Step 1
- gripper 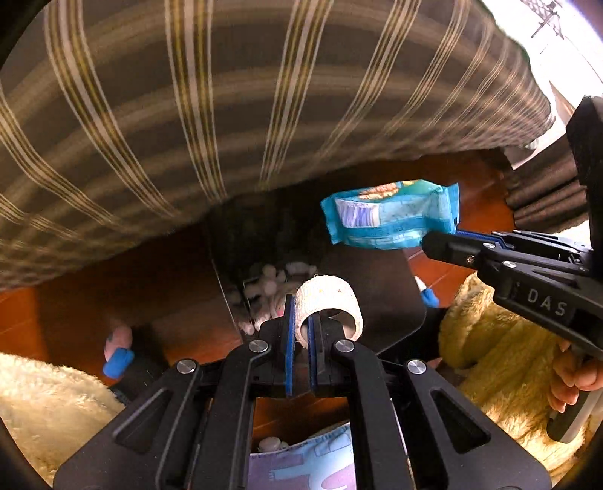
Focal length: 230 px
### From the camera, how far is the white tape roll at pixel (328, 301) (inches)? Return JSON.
{"answer_in": 3.9}

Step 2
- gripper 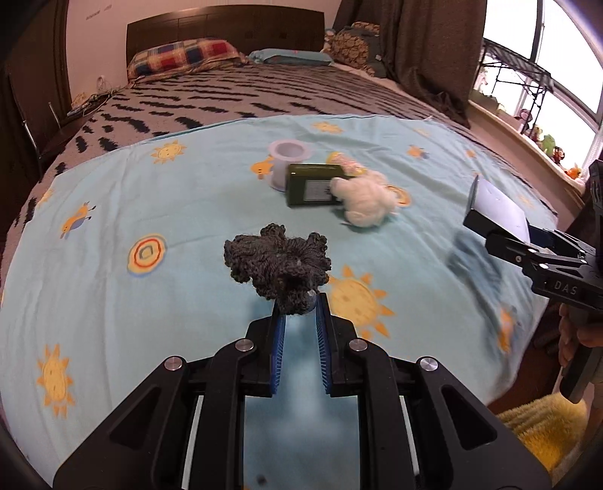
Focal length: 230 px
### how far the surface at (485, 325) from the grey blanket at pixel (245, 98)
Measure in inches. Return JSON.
{"answer_in": 26.6}

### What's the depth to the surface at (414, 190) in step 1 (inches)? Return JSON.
{"answer_in": 4.6}

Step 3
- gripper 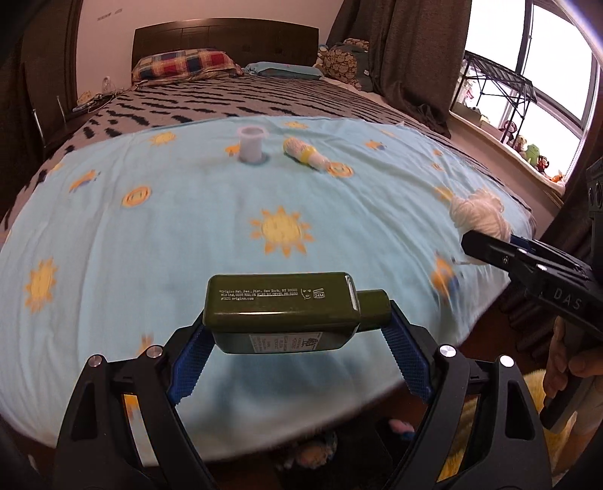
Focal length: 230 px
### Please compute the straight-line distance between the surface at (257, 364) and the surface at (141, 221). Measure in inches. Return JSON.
{"answer_in": 7.4}

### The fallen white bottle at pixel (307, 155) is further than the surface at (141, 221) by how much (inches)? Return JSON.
{"answer_in": 4.7}

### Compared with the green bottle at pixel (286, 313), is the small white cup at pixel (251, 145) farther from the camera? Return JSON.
{"answer": true}

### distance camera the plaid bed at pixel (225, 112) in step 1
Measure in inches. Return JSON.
{"answer_in": 3.6}

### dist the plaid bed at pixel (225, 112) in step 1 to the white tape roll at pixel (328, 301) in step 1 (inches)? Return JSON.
{"answer_in": 3.8}

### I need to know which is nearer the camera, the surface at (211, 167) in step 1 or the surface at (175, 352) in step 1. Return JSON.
{"answer": "surface at (211, 167) in step 1"}

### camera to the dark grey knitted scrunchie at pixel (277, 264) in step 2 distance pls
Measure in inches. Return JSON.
{"answer_in": 4.5}

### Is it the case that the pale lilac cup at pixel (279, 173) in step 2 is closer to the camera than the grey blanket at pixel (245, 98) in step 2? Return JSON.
{"answer": true}

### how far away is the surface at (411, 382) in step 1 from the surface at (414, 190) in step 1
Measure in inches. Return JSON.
{"answer_in": 3.9}

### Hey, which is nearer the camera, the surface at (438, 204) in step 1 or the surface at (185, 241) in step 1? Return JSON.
{"answer": "surface at (438, 204) in step 1"}

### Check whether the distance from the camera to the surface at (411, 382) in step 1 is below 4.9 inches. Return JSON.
{"answer": true}

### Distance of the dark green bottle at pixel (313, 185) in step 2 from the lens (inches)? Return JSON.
{"answer_in": 9.1}

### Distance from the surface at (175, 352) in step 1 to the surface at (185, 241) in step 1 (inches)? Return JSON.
{"answer_in": 8.2}

